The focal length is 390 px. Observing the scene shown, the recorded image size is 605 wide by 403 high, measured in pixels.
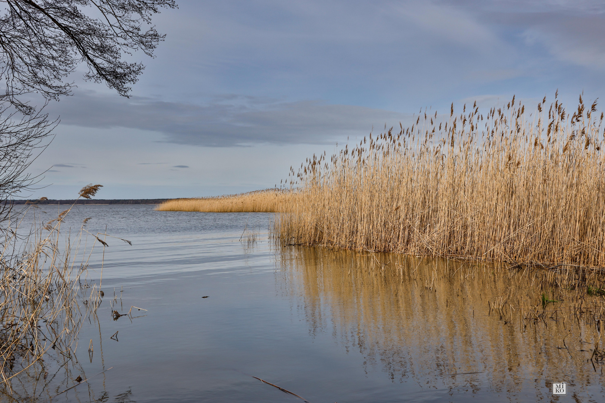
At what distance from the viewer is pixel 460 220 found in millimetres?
6516

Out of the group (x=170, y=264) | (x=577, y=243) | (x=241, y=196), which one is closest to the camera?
(x=577, y=243)

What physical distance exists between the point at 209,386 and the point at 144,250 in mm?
7219

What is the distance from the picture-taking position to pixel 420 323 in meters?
3.28

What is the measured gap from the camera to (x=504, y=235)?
6043mm

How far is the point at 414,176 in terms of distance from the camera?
7.34 m

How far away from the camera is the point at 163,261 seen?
7238mm

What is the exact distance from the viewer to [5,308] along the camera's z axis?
323 cm

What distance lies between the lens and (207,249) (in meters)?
8.90

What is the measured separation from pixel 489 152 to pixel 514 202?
1.02m

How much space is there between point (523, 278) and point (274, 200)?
67.1 ft

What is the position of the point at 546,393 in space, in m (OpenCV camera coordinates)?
(1.31, 1.03, 2.07)

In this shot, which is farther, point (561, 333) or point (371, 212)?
point (371, 212)

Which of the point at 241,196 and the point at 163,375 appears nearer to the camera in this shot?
the point at 163,375

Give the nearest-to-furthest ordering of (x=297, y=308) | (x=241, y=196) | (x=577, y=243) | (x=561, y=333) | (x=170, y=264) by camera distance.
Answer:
(x=561, y=333), (x=297, y=308), (x=577, y=243), (x=170, y=264), (x=241, y=196)

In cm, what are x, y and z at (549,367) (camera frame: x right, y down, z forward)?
(151, 102, 237)

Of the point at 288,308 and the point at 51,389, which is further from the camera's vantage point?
the point at 288,308

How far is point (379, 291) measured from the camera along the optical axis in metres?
4.45

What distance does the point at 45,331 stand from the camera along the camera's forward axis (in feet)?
11.1

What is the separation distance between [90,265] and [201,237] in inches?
185

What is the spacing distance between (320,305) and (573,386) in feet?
7.42

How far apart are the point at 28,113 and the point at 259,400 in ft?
19.3

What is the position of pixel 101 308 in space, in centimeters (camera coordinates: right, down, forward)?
(-213, 113, 409)
